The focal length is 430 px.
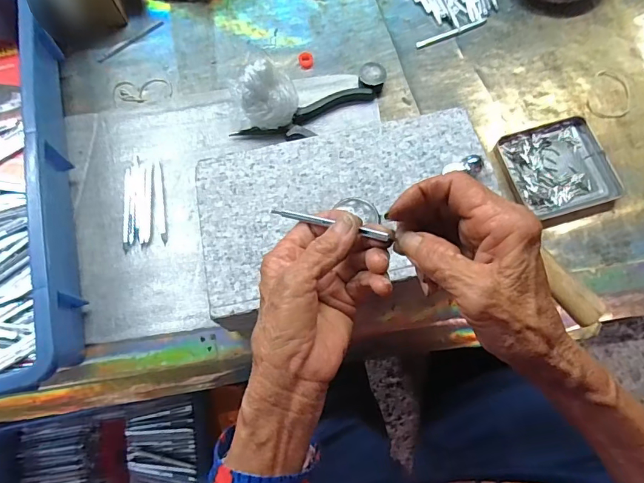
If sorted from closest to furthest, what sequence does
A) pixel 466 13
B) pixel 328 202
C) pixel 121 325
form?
1. pixel 328 202
2. pixel 121 325
3. pixel 466 13

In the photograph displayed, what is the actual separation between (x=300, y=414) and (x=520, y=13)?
1.720 feet

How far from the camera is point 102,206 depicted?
1.460 ft

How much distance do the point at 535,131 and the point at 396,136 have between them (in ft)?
0.605

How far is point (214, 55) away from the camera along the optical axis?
50.9 cm

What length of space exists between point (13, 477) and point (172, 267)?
1.395 feet

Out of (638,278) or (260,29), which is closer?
(638,278)

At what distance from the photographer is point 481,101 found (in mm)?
471

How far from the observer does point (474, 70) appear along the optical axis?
1.593 ft

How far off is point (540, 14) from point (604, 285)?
0.333 m

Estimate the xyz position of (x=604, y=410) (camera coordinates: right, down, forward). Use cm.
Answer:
(15.3, 9.1, 23.0)

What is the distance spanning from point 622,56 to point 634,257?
0.789 feet

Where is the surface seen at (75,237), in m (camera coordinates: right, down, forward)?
(-0.249, -0.004, 0.430)

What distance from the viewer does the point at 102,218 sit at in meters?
0.440

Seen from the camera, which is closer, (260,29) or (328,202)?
(328,202)

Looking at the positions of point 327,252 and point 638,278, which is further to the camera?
point 638,278

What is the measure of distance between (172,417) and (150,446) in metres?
0.044

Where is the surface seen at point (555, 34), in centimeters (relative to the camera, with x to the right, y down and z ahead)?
(27.5, -24.4, 50.1)

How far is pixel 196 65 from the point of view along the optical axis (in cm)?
50.6

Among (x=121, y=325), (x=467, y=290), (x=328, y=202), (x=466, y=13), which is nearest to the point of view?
(x=467, y=290)

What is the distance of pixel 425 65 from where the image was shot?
0.490m

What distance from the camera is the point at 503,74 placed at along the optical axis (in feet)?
1.585

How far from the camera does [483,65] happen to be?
0.487 metres
